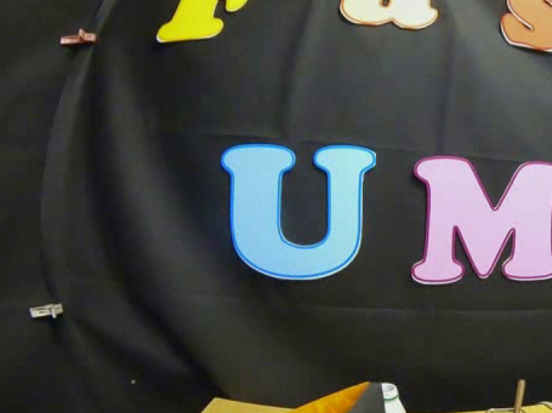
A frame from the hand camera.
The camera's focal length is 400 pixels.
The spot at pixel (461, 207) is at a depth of 757 millimetres.
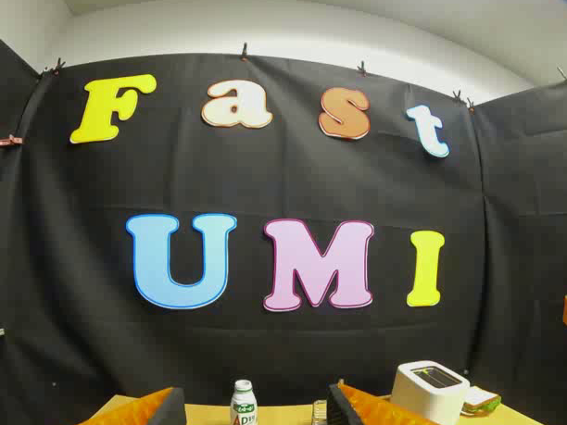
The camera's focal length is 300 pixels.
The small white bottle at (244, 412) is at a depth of 489 millimetres.
